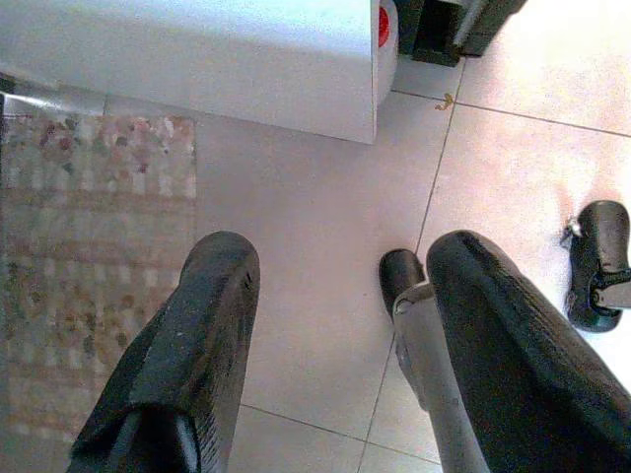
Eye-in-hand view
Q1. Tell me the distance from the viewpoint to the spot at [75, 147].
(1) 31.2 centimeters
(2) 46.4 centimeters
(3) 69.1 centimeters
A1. 3

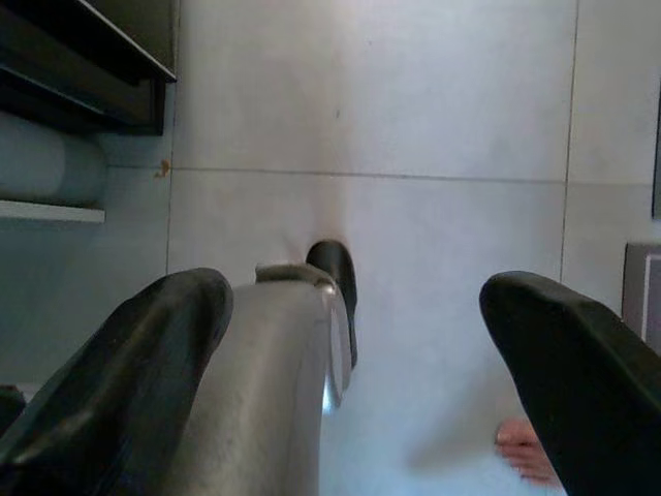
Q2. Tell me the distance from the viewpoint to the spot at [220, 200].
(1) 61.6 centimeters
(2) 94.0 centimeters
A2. 1

